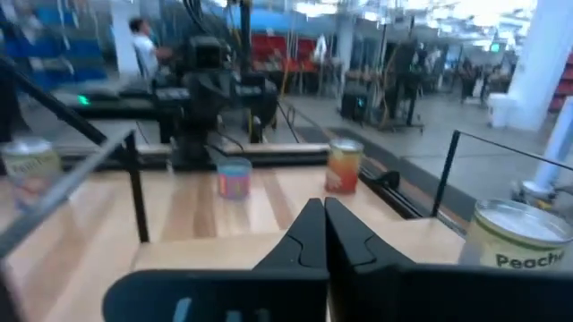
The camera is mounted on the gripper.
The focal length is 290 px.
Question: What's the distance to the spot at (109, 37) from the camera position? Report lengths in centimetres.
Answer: around 405.9 centimetres

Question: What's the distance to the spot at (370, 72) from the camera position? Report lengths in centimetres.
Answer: around 442.7 centimetres

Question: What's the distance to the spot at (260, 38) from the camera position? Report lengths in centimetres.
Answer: around 418.5 centimetres

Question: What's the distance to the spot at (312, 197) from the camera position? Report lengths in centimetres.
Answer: around 58.0 centimetres

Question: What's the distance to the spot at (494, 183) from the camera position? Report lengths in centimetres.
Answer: around 295.8 centimetres

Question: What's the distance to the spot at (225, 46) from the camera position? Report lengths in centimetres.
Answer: around 49.9 centimetres

